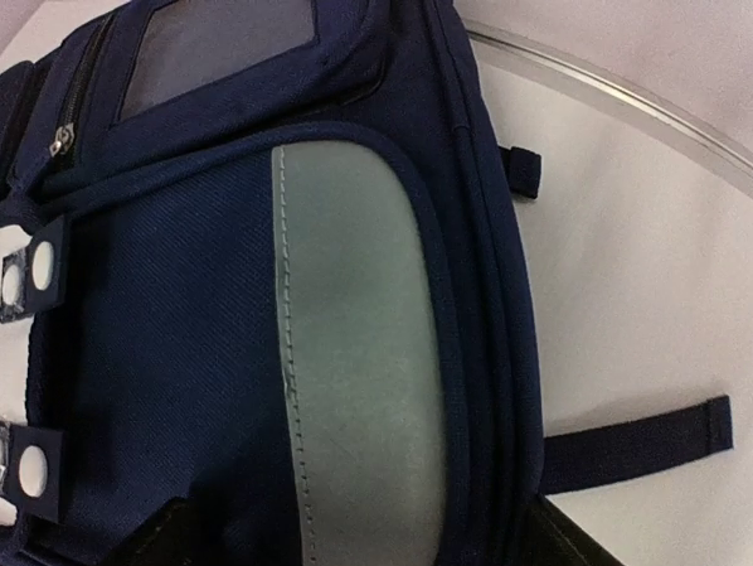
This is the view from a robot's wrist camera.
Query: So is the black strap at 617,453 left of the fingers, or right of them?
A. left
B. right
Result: B
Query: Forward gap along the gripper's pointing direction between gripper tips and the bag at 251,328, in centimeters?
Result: 2.2 centimeters
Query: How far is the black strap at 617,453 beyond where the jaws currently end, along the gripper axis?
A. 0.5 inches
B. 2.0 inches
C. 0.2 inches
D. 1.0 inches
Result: B
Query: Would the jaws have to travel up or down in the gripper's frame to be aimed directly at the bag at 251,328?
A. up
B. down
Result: A
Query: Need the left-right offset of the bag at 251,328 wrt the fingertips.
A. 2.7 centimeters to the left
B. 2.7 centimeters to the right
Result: A
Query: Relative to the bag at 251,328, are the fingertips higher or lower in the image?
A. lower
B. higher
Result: A
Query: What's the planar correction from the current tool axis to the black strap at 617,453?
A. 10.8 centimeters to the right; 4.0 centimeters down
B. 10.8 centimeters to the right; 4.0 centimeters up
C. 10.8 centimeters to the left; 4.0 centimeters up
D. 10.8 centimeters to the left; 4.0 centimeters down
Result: A
